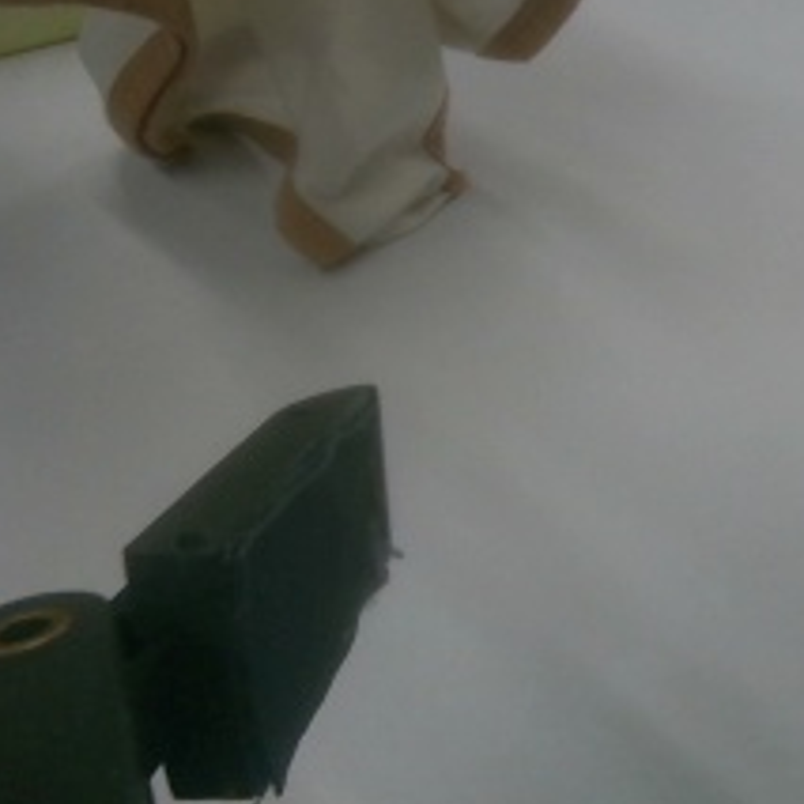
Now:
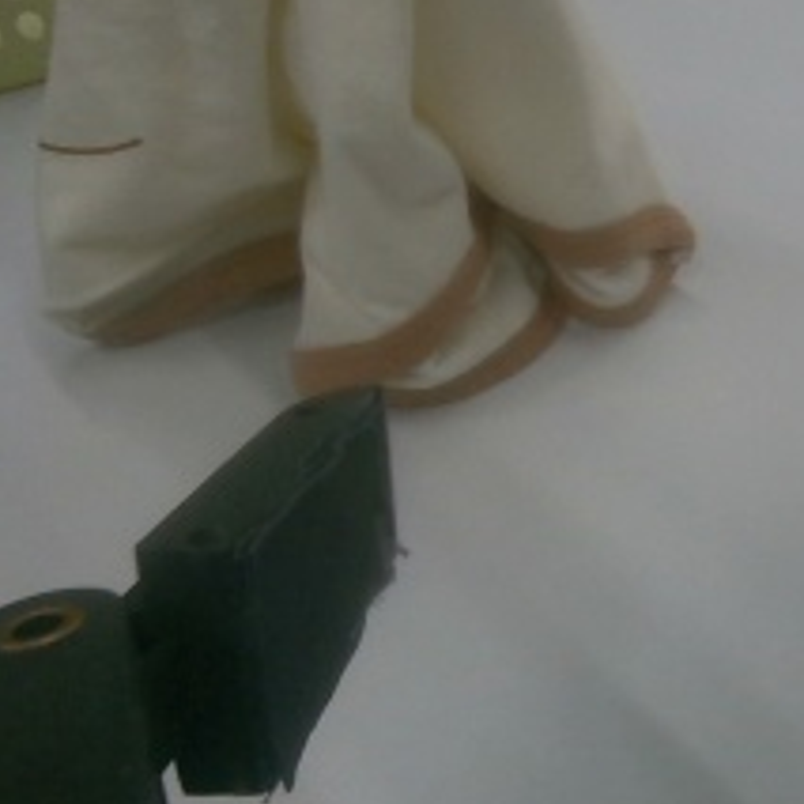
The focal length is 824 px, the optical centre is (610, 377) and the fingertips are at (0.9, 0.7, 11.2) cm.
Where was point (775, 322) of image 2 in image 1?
[758, 302]
